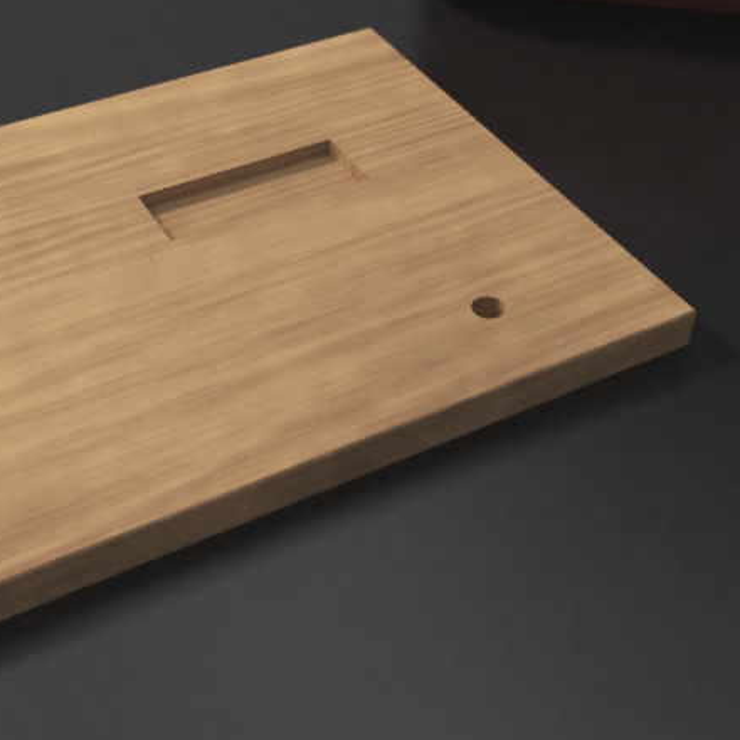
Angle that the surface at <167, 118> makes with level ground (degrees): 0 degrees
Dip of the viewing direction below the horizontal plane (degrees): 43 degrees
